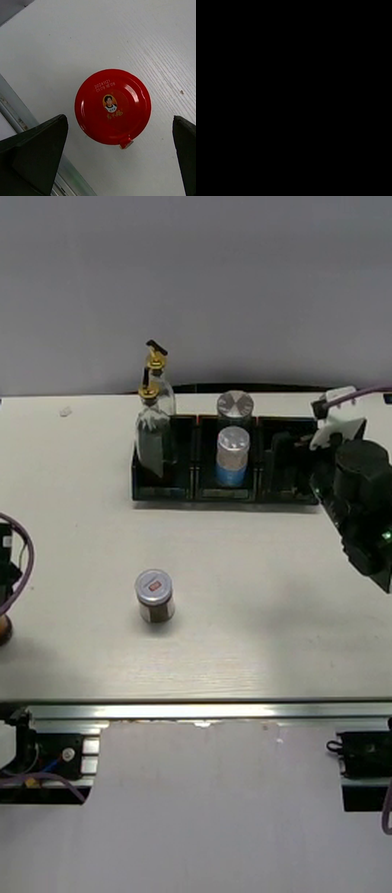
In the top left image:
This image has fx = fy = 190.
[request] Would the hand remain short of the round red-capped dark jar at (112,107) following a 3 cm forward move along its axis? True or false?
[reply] false
